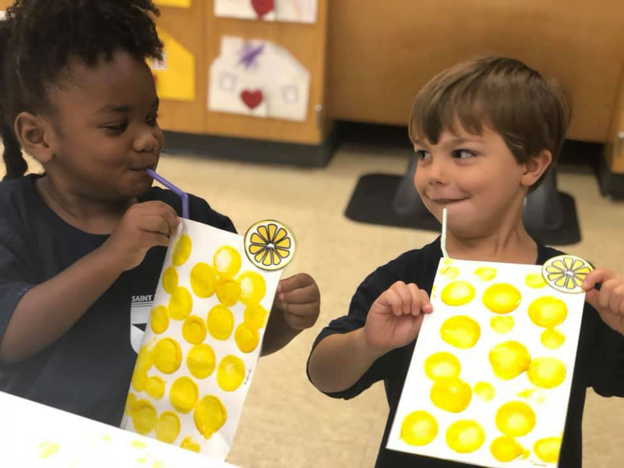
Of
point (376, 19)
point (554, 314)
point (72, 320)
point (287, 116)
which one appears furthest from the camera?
point (287, 116)

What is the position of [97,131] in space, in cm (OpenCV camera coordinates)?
(-19, -9, 65)

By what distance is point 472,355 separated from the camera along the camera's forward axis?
556mm

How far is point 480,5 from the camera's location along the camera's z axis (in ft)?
5.09

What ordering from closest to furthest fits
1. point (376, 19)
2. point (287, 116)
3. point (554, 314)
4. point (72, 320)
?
1. point (554, 314)
2. point (72, 320)
3. point (376, 19)
4. point (287, 116)

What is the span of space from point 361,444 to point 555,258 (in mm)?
731

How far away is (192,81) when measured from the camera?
68.4 inches

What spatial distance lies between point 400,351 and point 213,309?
0.19 m

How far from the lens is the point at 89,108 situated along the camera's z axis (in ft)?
2.12

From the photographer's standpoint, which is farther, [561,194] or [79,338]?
[561,194]

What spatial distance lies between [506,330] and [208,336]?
10.0 inches

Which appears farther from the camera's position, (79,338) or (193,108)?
(193,108)

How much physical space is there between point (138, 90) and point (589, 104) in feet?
4.82

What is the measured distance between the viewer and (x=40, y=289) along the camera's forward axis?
0.63m

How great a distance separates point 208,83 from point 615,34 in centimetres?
106

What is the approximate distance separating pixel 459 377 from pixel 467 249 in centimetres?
16

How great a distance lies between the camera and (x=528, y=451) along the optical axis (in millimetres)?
537

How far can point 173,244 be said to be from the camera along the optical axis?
2.12 feet

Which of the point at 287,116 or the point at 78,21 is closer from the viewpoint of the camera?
the point at 78,21

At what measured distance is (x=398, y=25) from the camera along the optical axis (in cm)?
170

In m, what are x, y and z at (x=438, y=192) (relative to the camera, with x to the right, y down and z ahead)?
(0.11, -0.04, 0.64)

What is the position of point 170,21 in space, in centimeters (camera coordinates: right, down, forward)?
(-37, -56, 192)

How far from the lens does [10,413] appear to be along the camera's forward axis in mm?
601
